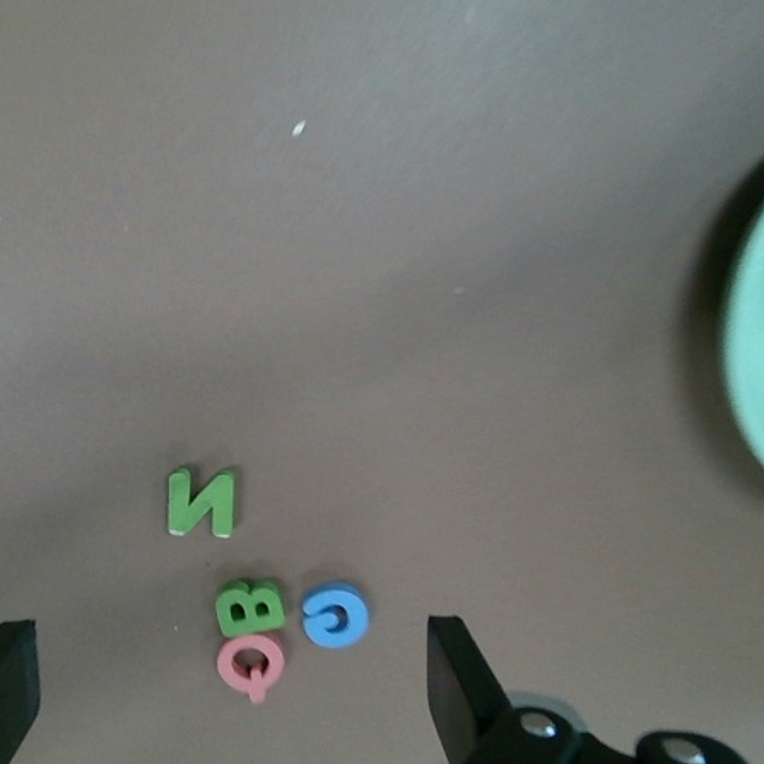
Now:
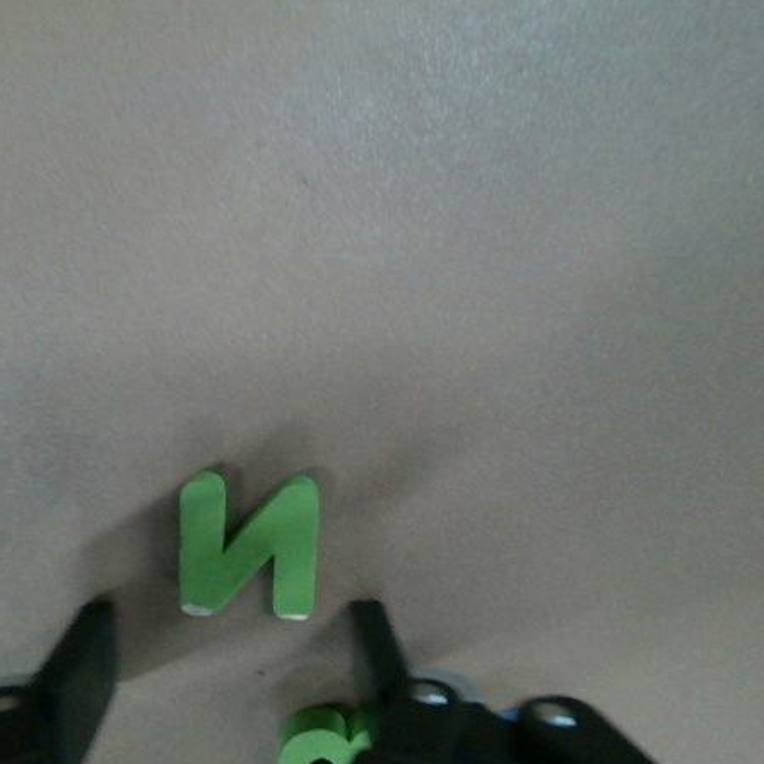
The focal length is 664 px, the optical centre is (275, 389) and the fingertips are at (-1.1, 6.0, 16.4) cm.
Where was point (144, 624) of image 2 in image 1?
[150, 539]
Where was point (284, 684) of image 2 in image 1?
[219, 569]
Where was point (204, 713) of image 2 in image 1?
[180, 582]
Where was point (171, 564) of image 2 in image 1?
[164, 511]
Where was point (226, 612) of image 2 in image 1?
[190, 532]
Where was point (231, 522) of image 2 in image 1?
[193, 491]
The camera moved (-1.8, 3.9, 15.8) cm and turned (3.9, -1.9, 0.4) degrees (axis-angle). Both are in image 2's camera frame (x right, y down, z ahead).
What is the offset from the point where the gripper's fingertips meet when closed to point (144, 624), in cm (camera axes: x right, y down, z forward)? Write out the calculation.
Same point in image 1: (150, 539)
Lens distortion: small
Corrected for the turn = (150, 539) rotated by (-3.9, 1.9, -0.4) degrees = (172, 587)
Parallax in y = 587 - 624 = -37 px
Pixels from centre = 587 - 389 = 198 px
Depth = (focal length * move down - pixels from centre * move ahead) / parallax = (664 * 3.9 - 198 * 15.8) / (-37) = (2589.6 - 3128.4) / (-37) = -538.8 / (-37) = 14.6 cm
Right of the camera = (x - centre x) * depth / focal length = (144 - 275) * 14.6 / 664 = -2.9 cm
Down from the camera = (y - centre y) * depth / focal length = (624 - 389) * 14.6 / 664 = 5.2 cm
From the fingertips = (right, down, depth) - fingertips = (-2.9, 5.2, 14.6) - (-1.1, 6.0, 16.4) = (-1.8, -0.8, -1.8) cm
Between the fingers? yes
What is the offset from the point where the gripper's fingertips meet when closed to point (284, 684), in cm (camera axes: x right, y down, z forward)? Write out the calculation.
Same point in image 1: (219, 569)
Lens distortion: small
Corrected for the turn = (219, 569) rotated by (-3.9, 1.9, -0.4) degrees = (242, 618)
Parallax in y = 618 - 684 = -66 px
Pixels from centre = 618 - 389 = 229 px
Depth = (focal length * move down - pixels from centre * move ahead) / parallax = (664 * 3.9 - 229 * 15.8) / (-66) = (2589.6 - 3618.2) / (-66) = -1028.6 / (-66) = 15.6 cm
Right of the camera = (x - centre x) * depth / focal length = (284 - 275) * 15.6 / 664 = 0.2 cm
Down from the camera = (y - centre y) * depth / focal length = (684 - 389) * 15.6 / 664 = 6.9 cm
From the fingertips = (right, down, depth) - fingertips = (0.2, 6.9, 15.6) - (-1.1, 6.0, 16.4) = (1.3, 0.9, -0.8) cm
Between the fingers? yes
